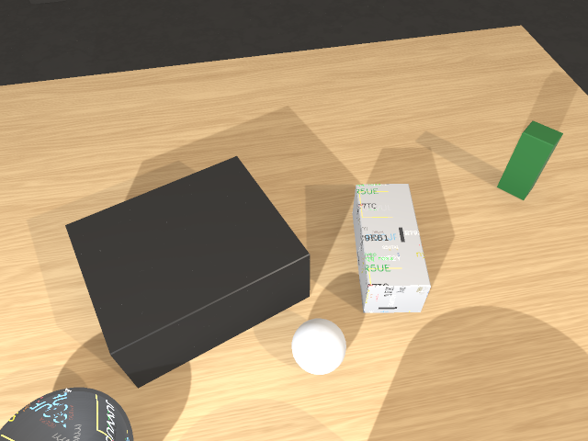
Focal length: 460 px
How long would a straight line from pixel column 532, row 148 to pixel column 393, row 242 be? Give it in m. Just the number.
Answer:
0.17
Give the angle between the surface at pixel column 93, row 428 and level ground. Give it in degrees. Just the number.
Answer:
56
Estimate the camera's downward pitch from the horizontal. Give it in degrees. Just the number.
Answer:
51
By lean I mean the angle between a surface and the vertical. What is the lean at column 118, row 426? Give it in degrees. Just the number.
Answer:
29
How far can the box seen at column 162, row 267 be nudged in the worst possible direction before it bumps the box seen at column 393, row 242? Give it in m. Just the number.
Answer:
0.05
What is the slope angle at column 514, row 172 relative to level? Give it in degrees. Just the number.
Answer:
90
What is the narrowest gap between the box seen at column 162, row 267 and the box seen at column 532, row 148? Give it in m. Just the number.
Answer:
0.24
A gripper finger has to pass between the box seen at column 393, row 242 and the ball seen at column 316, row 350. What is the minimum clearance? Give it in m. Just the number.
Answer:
0.03
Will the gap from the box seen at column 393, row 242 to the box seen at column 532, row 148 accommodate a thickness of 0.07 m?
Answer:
yes
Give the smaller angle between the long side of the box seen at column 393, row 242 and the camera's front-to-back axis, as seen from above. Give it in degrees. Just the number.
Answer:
1
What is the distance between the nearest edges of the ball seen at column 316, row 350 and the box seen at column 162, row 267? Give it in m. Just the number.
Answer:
0.03
